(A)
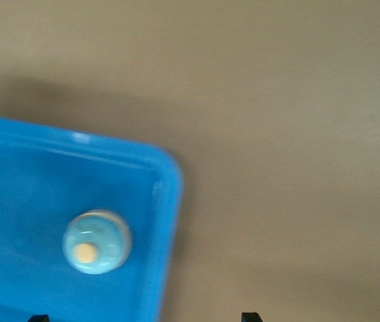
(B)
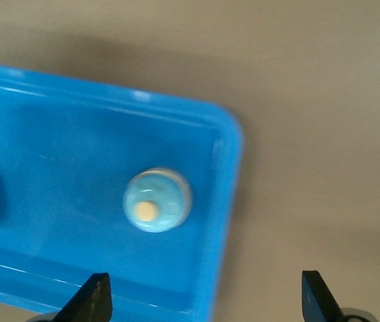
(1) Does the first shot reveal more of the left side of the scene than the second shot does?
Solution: No
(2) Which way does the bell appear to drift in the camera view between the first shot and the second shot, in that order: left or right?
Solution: Right
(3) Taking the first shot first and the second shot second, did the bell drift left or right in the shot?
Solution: Right
